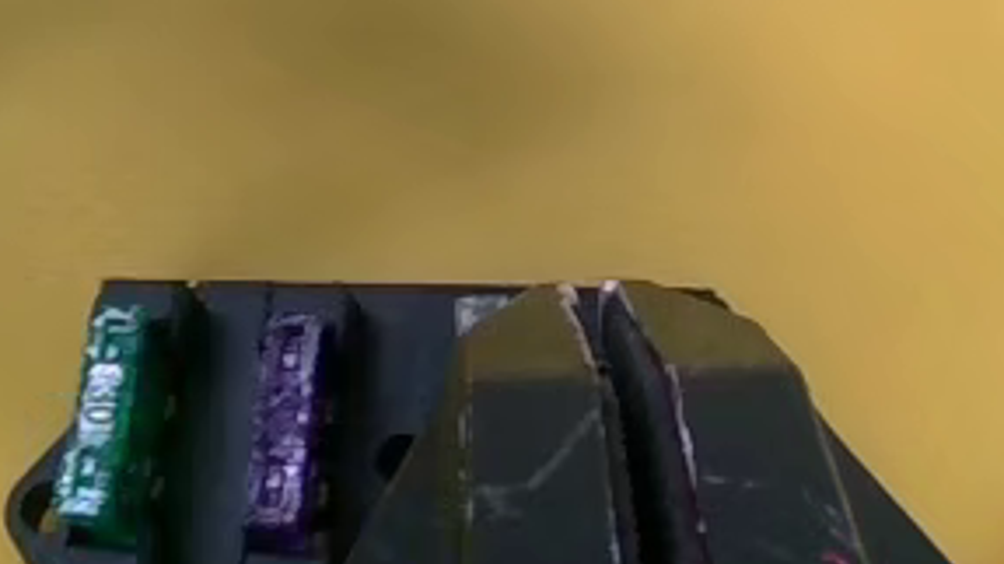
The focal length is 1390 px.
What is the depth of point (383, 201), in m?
0.164
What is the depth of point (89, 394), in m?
0.131
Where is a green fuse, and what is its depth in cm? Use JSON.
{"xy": [103, 488], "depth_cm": 12.5}
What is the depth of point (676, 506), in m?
0.070
